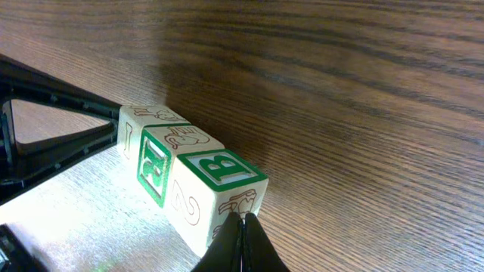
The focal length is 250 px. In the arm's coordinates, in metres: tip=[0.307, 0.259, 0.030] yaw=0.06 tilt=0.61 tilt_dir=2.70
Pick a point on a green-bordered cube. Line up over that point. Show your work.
Green-bordered cube: at (217, 185)
Spot straight below the gripper: (279, 193)
Error right in the picture ≈ -0.006 m
Error up in the picture ≈ 0.016 m
Picture right, in the arm's axes = (cos(yaw), sin(yaw)) = (cos(0.06), sin(0.06)) = (0.998, 0.060)
Picture up, in the arm's axes = (-sin(yaw), cos(yaw)) = (-0.060, 0.998)
Move = error right * picture right + error up * picture up = -0.006 * (0.998, 0.060) + 0.016 * (-0.060, 0.998) = (-0.007, 0.016) m
New position = tip + move = (0.307, 0.259) + (-0.007, 0.016) = (0.300, 0.275) m
Length of the move = sqrt((-0.007)^2 + 0.016^2) = 0.017 m
Lined up before the move (within 0.02 m)? 0.017 < 0.02, so yes
